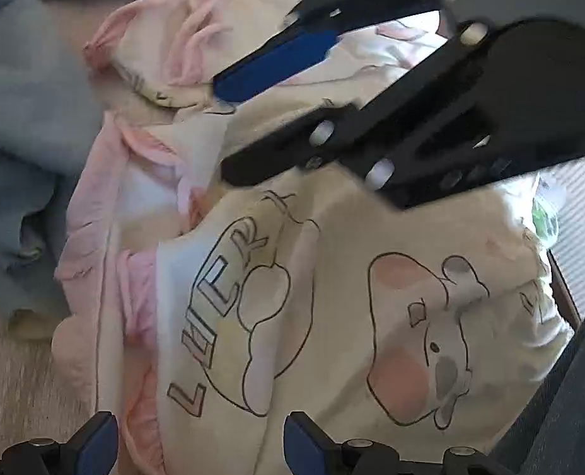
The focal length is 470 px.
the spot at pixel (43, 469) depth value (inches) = 2.9
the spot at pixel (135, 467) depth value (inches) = 6.0
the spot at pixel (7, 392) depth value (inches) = 6.1
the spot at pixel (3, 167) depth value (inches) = 6.6
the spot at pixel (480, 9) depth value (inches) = 5.6
